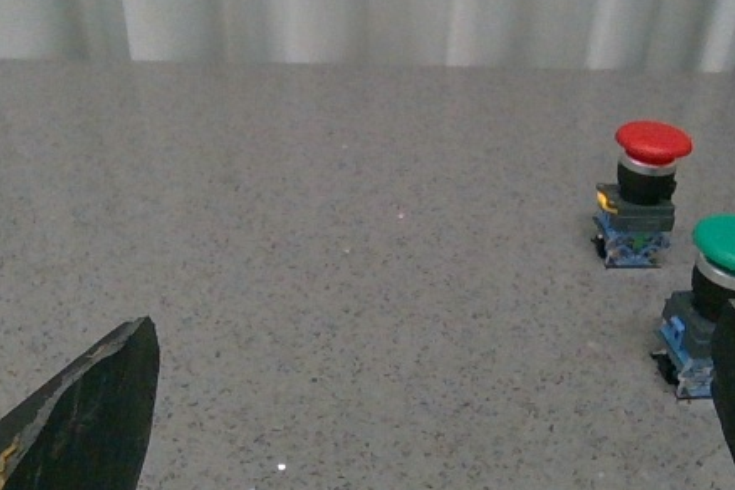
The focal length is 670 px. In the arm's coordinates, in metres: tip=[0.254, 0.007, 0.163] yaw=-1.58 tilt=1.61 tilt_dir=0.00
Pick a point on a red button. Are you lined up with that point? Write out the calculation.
Red button: at (646, 192)
Spot straight below the gripper: below the image
Error right in the image ≈ 0.143 m
Error up in the image ≈ 0.231 m
Image right, in the arm's axes = (cos(yaw), sin(yaw)) = (cos(-1.58), sin(-1.58)) = (-0.009, -1.000)
Image up, in the arm's axes = (-sin(yaw), cos(yaw)) = (1.000, -0.009)
Move = error right × image right + error up × image up = 0.143 × (-0.009, -1.000) + 0.231 × (1.000, -0.009) = (0.230, -0.145) m
New position = tip + move = (0.254, 0.007) + (0.230, -0.145) = (0.484, -0.138) m
Distance to move = √(0.230² + (-0.145)²) = 0.272 m
Lined up (within 0.02 m)? 0.272 ≥ 0.02, so no
